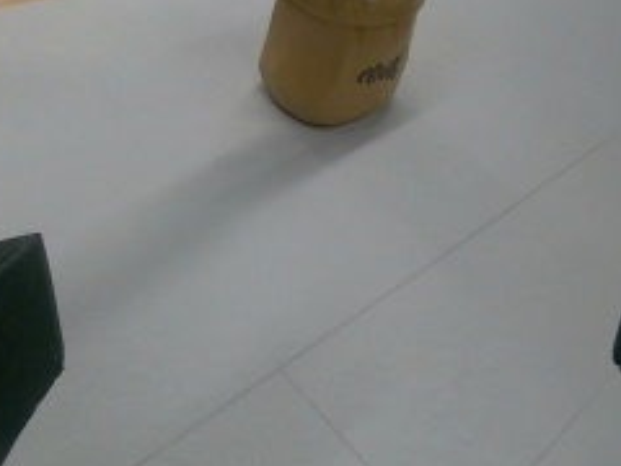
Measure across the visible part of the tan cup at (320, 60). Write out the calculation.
Real span ≈ 8.0 cm
Edge pixels: (260, 60), (404, 60)
Span in pixels = 404 - 260 = 144 px
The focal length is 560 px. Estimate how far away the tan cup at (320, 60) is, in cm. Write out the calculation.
Depth = focal length * real span / span in pixels = 560 * 8.0 / 144 = 31.1 cm
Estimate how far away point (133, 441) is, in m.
0.199
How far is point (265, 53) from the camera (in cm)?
31.6
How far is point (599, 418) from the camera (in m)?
0.235
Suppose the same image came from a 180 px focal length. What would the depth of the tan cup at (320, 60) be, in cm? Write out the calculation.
Depth = focal length * real span / span in pixels = 180 * 8.0 / 144 = 10.0 cm
